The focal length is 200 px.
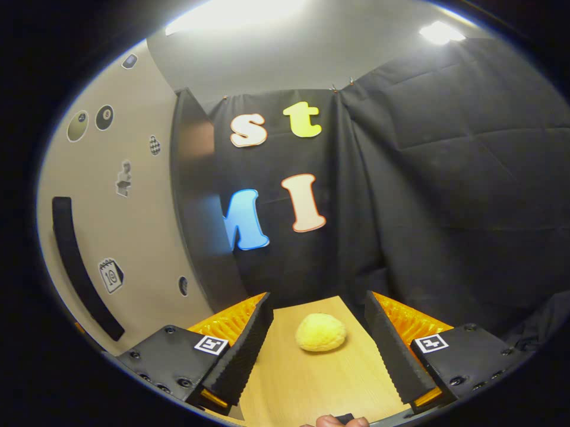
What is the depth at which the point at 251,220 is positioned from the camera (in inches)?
33.46

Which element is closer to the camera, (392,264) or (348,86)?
(392,264)

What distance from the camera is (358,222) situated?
88.0 cm

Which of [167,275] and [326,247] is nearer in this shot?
[167,275]

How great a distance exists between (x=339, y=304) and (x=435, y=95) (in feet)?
3.580

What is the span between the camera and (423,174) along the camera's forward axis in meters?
0.565

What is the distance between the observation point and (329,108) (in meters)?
1.010

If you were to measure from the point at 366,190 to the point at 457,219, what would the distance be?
1.541 ft

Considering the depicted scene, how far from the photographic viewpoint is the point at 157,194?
0.296 m

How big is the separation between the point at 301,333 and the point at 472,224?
68.3 cm

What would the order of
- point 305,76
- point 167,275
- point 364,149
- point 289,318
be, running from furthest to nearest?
1. point 305,76
2. point 364,149
3. point 289,318
4. point 167,275

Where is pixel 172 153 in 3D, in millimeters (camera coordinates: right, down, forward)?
(-252, -145, 345)

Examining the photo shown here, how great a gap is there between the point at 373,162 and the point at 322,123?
43.1cm

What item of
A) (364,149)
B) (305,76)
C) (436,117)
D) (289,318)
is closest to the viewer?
(436,117)

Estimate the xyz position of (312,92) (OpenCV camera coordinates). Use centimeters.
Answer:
(14.0, -91.2, 101.8)

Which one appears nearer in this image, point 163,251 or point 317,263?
point 163,251

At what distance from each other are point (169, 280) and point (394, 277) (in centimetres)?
82.0

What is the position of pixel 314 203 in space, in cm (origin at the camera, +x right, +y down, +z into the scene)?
(14.3, -5.5, 92.1)

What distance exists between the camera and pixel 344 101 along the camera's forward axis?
0.967 metres

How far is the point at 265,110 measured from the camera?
37.50 inches

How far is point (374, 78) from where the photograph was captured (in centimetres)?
70.4

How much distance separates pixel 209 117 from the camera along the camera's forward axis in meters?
0.853

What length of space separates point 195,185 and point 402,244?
78.1 centimetres
